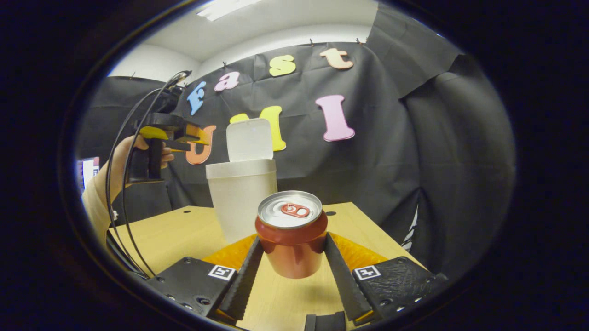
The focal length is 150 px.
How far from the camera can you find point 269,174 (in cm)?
41.2

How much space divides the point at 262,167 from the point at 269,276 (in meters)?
0.314

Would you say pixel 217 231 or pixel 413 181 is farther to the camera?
pixel 413 181

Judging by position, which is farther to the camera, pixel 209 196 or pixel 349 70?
pixel 209 196

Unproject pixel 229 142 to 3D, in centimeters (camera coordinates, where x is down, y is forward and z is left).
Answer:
(-13.1, 55.6, 27.5)

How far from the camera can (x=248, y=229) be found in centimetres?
39.4

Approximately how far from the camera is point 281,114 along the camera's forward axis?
0.792 meters

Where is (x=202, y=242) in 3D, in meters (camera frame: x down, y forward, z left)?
(0.287, 0.378, 0.329)

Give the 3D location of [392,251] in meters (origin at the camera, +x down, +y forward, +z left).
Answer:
(0.223, 0.244, -0.232)

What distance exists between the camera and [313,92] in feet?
2.465

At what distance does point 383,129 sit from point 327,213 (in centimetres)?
56.0

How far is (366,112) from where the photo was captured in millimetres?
665

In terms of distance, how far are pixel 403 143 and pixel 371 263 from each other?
2.605ft

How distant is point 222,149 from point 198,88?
2.666 ft

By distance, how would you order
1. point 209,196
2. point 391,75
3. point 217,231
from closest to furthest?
point 217,231, point 391,75, point 209,196

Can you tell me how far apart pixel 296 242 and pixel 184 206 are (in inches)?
49.68

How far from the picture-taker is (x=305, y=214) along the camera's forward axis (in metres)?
0.107

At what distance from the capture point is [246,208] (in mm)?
387

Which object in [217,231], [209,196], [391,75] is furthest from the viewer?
[209,196]

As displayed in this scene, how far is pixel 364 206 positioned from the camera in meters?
0.714

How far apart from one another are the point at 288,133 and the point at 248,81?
1.943 ft

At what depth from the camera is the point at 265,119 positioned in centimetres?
54.0

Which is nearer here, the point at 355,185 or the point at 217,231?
the point at 217,231
